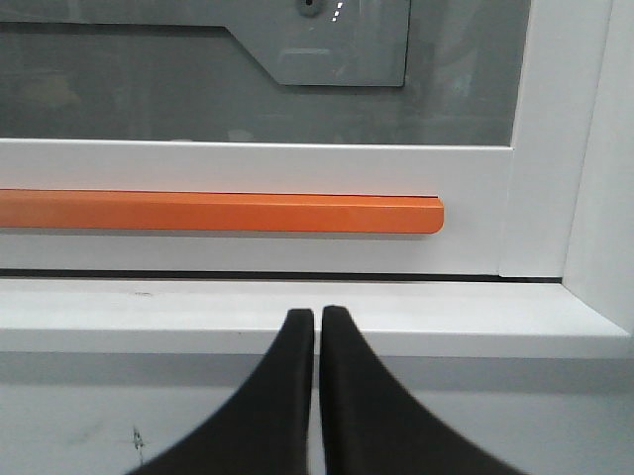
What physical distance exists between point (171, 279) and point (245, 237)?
0.217 ft

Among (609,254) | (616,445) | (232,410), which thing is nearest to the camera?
(232,410)

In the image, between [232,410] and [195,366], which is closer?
[232,410]

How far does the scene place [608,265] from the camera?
0.330 m

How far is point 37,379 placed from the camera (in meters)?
0.357

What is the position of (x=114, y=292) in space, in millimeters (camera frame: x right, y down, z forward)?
(-148, 51, 354)

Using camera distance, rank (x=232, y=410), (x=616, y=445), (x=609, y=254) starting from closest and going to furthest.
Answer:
(x=232, y=410), (x=609, y=254), (x=616, y=445)

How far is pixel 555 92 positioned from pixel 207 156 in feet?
0.806

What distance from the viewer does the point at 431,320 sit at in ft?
1.065

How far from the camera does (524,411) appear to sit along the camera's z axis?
0.366 m

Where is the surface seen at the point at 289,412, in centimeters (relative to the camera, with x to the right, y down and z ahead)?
(-0.4, 2.8, 7.1)

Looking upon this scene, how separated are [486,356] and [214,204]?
211mm

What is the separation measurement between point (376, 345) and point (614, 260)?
0.165 meters

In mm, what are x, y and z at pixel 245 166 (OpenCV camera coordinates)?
(-54, -40, 357)

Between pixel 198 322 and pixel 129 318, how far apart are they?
48 mm

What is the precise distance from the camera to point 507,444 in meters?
0.381

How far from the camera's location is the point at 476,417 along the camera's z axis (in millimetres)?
368

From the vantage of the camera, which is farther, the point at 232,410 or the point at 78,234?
the point at 78,234

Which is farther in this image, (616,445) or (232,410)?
(616,445)

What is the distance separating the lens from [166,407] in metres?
0.362

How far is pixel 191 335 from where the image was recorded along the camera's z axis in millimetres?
313

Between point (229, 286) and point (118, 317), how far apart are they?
7.7cm

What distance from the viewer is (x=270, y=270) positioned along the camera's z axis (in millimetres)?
373
